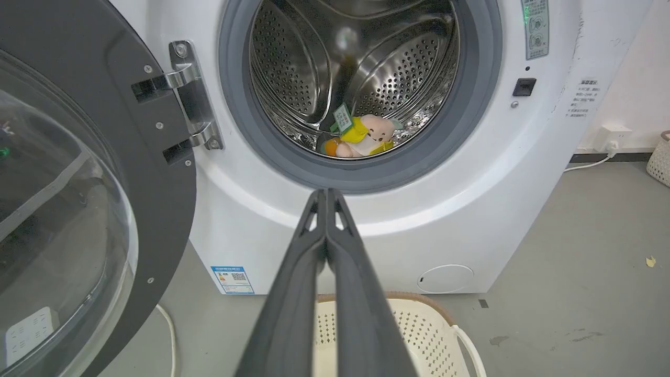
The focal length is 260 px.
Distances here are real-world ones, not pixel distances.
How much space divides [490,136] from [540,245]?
549 mm

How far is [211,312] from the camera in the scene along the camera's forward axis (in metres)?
0.60

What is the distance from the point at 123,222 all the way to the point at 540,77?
0.49 m

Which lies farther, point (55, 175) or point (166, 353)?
point (166, 353)

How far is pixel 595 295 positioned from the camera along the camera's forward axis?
0.57m

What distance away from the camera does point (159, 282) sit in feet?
1.09

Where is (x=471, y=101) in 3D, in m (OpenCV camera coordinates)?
(0.183, -0.105, 0.323)

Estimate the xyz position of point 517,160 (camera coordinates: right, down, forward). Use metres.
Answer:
(0.266, -0.032, 0.353)

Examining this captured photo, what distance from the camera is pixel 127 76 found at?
0.24 metres

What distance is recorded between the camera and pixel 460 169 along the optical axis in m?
0.39

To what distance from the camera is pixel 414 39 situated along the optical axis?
617 millimetres

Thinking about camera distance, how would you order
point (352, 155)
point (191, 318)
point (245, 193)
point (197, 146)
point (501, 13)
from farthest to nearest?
point (191, 318) > point (352, 155) > point (245, 193) > point (197, 146) > point (501, 13)

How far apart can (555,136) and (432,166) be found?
0.523ft

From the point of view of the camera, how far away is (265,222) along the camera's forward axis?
0.44 meters

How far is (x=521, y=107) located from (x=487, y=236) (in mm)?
232

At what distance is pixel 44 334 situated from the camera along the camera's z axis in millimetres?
244

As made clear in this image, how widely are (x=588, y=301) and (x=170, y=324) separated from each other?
968 mm

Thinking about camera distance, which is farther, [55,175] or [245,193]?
[245,193]

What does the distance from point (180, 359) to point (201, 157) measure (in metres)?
0.45

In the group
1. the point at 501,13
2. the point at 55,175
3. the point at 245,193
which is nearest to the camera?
the point at 55,175

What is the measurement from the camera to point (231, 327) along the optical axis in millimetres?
569

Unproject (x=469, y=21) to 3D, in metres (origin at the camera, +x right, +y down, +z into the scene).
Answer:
(0.155, -0.179, 0.274)

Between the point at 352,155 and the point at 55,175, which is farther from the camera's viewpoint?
the point at 352,155
